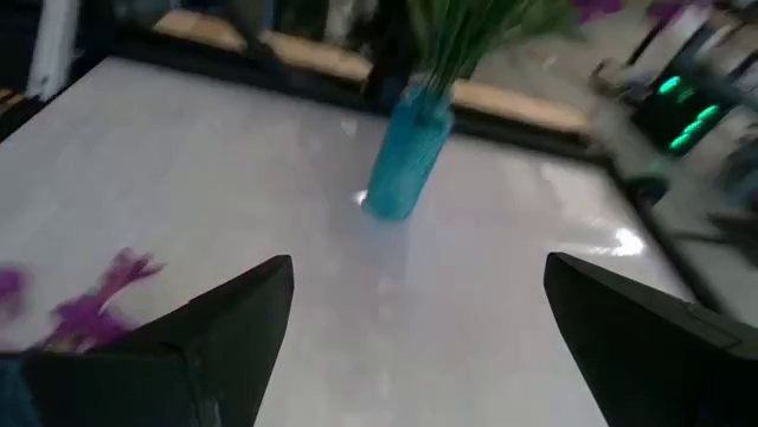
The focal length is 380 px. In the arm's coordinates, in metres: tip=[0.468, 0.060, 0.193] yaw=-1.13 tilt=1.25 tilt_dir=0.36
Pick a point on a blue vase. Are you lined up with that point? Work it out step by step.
Blue vase: pixel (419, 126)
Going straight down, the gripper lands: below the image
Offset right in the image ≈ 0.041 m
Offset up in the image ≈ 0.233 m
Image right, in the arm's axes = (cos(yaw), sin(yaw)) = (cos(-1.13), sin(-1.13)) = (0.427, -0.904)
Image up, in the arm's axes = (-sin(yaw), cos(yaw)) = (0.904, 0.427)
Move = offset right × image right + offset up × image up = 0.041 × (0.427, -0.904) + 0.233 × (0.904, 0.427) = (0.228, 0.062) m
New position = tip + move = (0.468, 0.060) + (0.228, 0.062) = (0.696, 0.122) m
Distance to move = √(0.228² + 0.062²) = 0.236 m
Lined up (within 0.02 m)? 0.236 ≥ 0.02, so no
